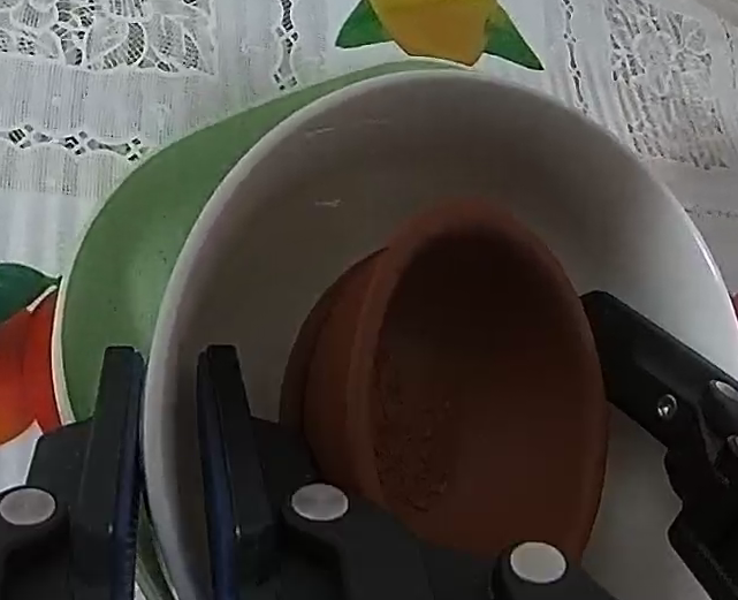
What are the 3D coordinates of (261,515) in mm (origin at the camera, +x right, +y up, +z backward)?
(-11, -26, -81)

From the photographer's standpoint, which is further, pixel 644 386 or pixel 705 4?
pixel 705 4

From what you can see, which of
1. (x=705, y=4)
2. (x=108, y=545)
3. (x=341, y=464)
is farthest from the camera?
(x=705, y=4)

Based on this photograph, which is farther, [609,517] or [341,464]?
[609,517]

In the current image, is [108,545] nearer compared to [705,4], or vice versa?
[108,545]

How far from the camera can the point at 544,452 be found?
0.139m

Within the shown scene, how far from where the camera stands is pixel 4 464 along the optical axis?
13.8 cm

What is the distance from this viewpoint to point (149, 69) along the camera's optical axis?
176 mm

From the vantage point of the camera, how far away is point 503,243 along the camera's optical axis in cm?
13.0

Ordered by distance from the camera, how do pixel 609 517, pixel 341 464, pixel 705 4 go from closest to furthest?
pixel 341 464
pixel 609 517
pixel 705 4

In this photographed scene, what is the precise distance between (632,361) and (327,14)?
0.440 ft

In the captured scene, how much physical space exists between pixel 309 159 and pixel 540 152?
5.3 centimetres

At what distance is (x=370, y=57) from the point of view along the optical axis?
205 millimetres

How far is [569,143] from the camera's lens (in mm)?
140

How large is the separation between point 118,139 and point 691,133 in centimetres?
24.0

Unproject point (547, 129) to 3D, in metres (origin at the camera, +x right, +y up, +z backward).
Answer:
(0.037, 0.032, -0.138)

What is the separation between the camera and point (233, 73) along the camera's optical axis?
18.7 centimetres

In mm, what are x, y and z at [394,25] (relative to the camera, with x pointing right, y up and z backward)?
(11, 85, -212)

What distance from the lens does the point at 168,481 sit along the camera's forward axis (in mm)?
87

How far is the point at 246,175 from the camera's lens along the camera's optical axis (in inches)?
4.06

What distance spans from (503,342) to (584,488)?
3.4 cm
